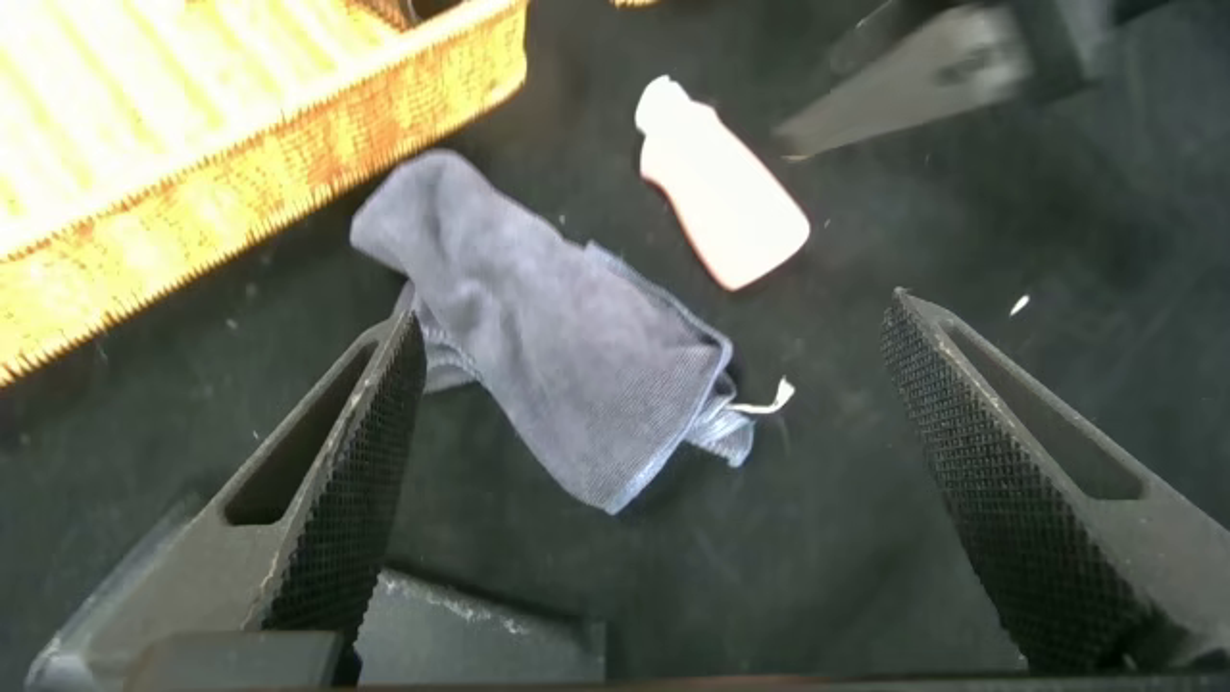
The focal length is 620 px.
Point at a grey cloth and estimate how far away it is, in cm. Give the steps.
Pixel: (596, 358)
Edges: (362, 207), (683, 439)
Size in pixels = √((683 − 362)² + (439 − 207)²) = 396 px
Actual size ≈ 16.1 cm
Depth = focal length × actual size ÷ size in pixels = 620 × 16.1 ÷ 396 = 25.2 cm
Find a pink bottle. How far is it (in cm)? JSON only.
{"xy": [740, 214], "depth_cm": 30.7}
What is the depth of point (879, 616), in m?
0.27
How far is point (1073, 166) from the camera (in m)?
0.39
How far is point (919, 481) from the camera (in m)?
0.30
